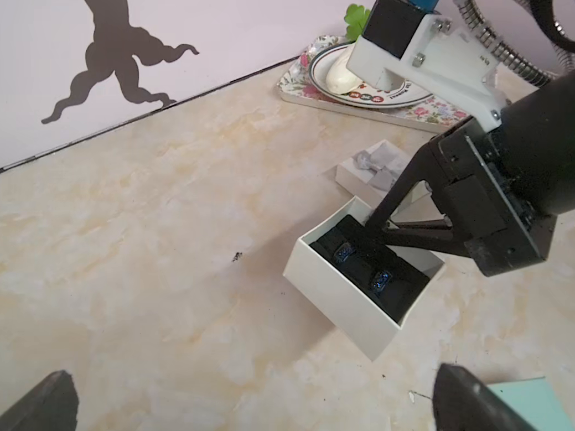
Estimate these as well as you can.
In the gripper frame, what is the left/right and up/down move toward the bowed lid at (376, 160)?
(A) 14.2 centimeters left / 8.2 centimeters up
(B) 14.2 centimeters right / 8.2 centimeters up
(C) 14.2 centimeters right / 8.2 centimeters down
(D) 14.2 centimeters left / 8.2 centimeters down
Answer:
(C) 14.2 centimeters right / 8.2 centimeters down
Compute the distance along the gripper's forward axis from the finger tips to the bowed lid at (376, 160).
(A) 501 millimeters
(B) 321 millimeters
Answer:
(B) 321 millimeters
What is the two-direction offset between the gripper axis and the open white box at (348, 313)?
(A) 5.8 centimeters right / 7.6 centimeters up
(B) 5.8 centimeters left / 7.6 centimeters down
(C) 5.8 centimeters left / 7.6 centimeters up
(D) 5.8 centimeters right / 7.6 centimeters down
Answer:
(D) 5.8 centimeters right / 7.6 centimeters down
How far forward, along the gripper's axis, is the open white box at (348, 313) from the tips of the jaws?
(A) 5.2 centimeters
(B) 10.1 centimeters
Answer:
(B) 10.1 centimeters
